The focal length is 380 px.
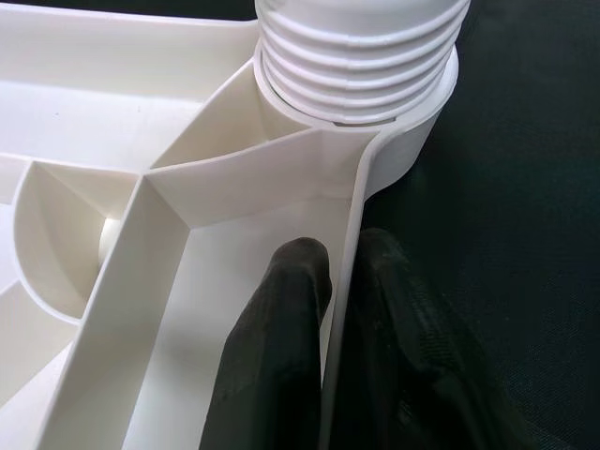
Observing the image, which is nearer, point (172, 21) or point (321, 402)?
point (321, 402)

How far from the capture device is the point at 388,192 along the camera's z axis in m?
0.141

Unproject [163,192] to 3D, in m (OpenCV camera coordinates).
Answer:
(-0.046, -0.010, 0.126)

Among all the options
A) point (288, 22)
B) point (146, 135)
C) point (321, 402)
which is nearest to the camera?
point (321, 402)

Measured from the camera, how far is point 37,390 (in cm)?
12.7

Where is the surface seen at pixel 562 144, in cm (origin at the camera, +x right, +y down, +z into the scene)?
(9.8, -2.9, 14.3)

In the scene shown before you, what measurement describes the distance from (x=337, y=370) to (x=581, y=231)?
106mm

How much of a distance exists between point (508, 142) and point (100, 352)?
0.155 m

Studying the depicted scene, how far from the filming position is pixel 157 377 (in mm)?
125

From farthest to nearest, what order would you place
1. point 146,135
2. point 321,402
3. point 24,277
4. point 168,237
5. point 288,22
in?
1. point 146,135
2. point 168,237
3. point 24,277
4. point 288,22
5. point 321,402

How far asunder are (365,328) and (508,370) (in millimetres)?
61

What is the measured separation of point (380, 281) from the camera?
0.236ft

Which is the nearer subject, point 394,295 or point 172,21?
point 394,295

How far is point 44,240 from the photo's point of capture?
0.398 ft

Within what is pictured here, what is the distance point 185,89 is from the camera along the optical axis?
0.172m

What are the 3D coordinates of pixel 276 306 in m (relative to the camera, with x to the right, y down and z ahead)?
(-0.005, 0.014, 0.067)

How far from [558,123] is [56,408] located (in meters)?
0.187

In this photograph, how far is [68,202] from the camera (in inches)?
5.27

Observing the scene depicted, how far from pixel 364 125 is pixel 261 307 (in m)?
0.062

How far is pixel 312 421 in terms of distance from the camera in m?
0.061

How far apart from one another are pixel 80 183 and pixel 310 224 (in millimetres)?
82

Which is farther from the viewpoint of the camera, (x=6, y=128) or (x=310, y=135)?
(x=6, y=128)

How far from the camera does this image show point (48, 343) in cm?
12.5
